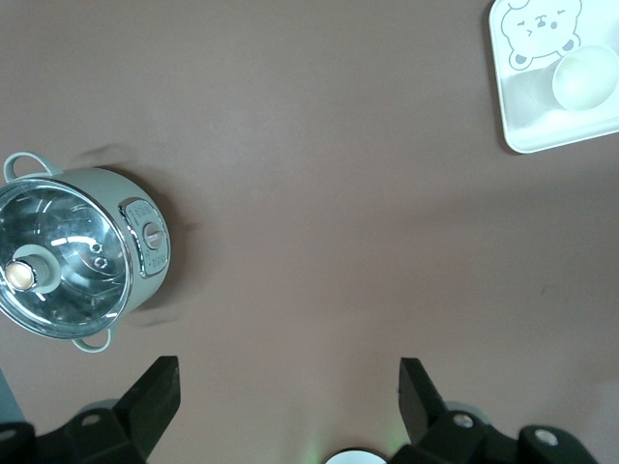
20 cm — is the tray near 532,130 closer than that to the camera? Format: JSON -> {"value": false}
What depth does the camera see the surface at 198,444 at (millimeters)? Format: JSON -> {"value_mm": 753}
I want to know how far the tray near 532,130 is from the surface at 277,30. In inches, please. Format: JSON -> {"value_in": 15.8}
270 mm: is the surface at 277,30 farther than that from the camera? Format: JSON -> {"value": true}
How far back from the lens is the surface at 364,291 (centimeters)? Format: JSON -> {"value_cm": 63.6}
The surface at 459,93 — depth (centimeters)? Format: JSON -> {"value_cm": 54.4}
